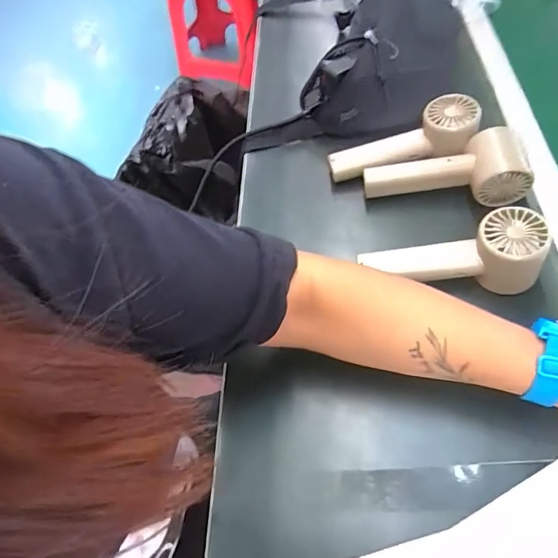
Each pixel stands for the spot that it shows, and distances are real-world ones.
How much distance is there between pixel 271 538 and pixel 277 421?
7.9 cm

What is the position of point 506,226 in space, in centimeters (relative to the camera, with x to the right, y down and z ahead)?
(18.9, -4.4, 34.1)

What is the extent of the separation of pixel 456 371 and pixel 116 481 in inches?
8.34

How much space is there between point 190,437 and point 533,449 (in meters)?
0.247

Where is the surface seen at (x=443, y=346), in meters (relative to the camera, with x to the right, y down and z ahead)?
(0.109, 0.045, 0.277)

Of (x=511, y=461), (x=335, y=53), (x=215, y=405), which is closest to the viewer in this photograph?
(x=215, y=405)

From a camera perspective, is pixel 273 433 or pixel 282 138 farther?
pixel 282 138

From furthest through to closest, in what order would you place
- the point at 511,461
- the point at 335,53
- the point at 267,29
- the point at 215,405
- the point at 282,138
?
the point at 267,29 → the point at 282,138 → the point at 335,53 → the point at 511,461 → the point at 215,405

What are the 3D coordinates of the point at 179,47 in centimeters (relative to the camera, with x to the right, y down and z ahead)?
(-39.7, -93.2, 173.0)

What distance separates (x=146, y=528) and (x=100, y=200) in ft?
0.518

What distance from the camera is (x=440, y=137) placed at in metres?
0.426

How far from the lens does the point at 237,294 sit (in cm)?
24.4

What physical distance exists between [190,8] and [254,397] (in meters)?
1.643

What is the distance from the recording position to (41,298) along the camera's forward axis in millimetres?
176

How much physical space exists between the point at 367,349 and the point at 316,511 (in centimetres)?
12.3

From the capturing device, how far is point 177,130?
77.5cm

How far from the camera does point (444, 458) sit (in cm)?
31.2

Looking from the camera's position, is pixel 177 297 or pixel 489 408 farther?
pixel 489 408

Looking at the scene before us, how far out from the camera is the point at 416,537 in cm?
28.6

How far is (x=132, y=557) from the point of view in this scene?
0.210 metres

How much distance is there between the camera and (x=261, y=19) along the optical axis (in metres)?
0.693

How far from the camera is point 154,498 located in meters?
0.221

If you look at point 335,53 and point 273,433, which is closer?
point 273,433
